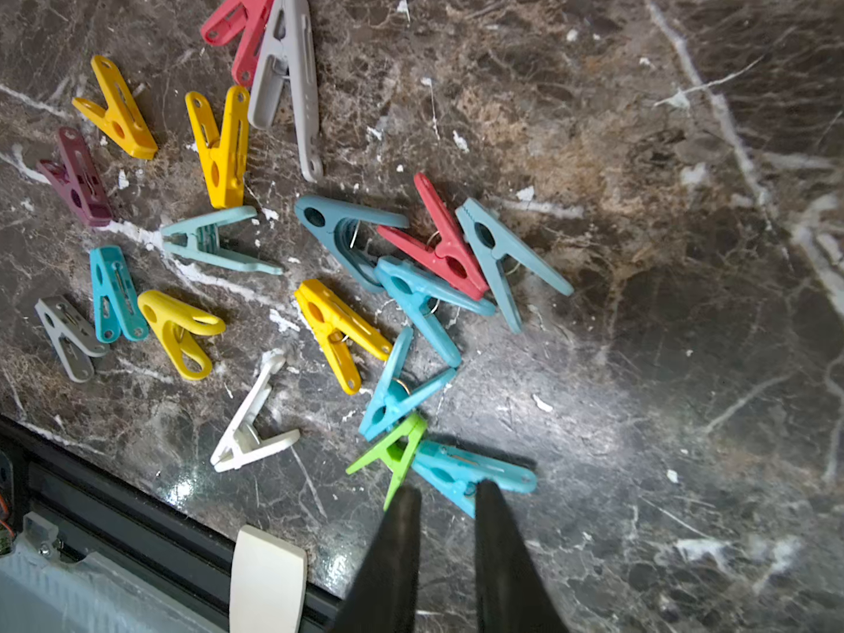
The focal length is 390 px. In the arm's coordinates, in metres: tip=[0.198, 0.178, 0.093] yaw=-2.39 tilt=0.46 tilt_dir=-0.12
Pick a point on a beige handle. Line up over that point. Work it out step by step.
Beige handle: pixel (267, 581)
Spot straight below the gripper: (447, 505)
Error right in the image ~ -0.139 m
Error up in the image ~ -0.130 m
Image right, in the arm's axes = (cos(yaw), sin(yaw)) = (cos(-2.39), sin(-2.39)) = (-0.731, -0.683)
Image up, in the arm's axes = (-sin(yaw), cos(yaw)) = (0.683, -0.731)
Move = error right * image right + error up * image up = -0.139 * (-0.731, -0.683) + (-0.130) * (0.683, -0.731) = (0.013, 0.190) m
Goal = tip + move = (0.198, 0.178) + (0.013, 0.190) = (0.211, 0.368) m
Distance to move = sqrt(0.013**2 + 0.190**2) = 0.190 m
Lined up before moving (within 0.02 m)? 0.190 >= 0.02, so no
